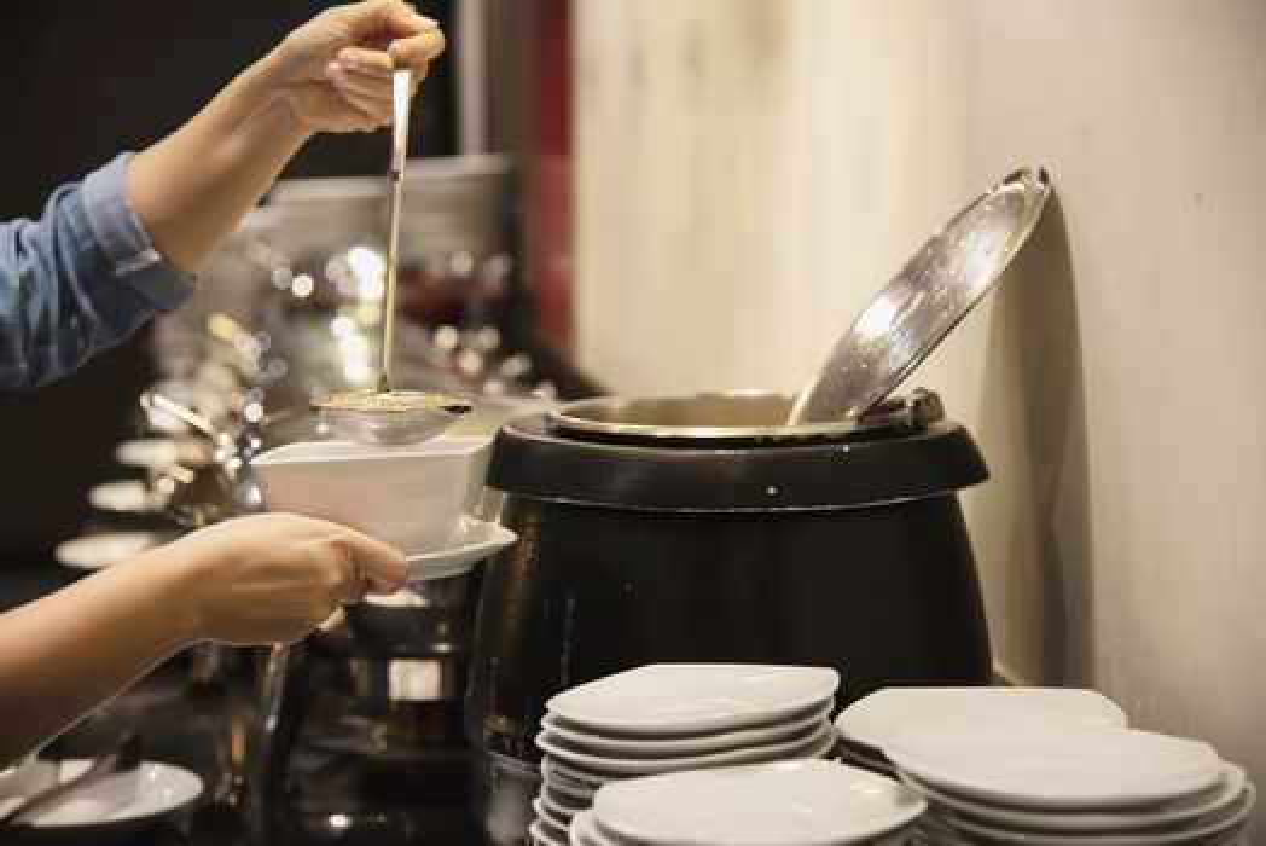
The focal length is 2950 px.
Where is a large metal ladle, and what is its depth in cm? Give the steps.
Position in the image: (385, 402)
Opposite edges: (390, 441), (399, 68)
Apparent size = sqrt((399 - 390)^2 + (441 - 68)^2) = 373 px
Physical size ≈ 20.8 cm
Distance from the camera = focal length * physical size / apparent size = 2950 * 20.8 / 373 = 164.5 cm
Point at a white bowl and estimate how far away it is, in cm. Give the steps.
Position in the image: (380, 487)
Opposite edges: (254, 477), (477, 491)
Apparent size = sqrt((477 - 254)^2 + (491 - 477)^2) = 223 px
Physical size ≈ 12.2 cm
Distance from the camera = focal length * physical size / apparent size = 2950 * 12.2 / 223 = 161.4 cm
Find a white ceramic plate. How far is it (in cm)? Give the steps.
Position in the image: (1052, 760)
Opposite edges: (885, 748), (1221, 772)
Apparent size = sqrt((1221 - 885)^2 + (772 - 748)^2) = 337 px
Physical size ≈ 16.4 cm
Distance from the camera = focal length * physical size / apparent size = 2950 * 16.4 / 337 = 143.6 cm
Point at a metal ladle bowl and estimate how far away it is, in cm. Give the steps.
Position in the image: (390, 414)
Opposite edges: (320, 414), (472, 409)
Apparent size = sqrt((472 - 320)^2 + (414 - 409)^2) = 152 px
Physical size ≈ 8.5 cm
Distance from the camera = focal length * physical size / apparent size = 2950 * 8.5 / 152 = 165.0 cm
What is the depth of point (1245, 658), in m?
1.58
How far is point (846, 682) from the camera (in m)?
1.67
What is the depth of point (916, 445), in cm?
170.7
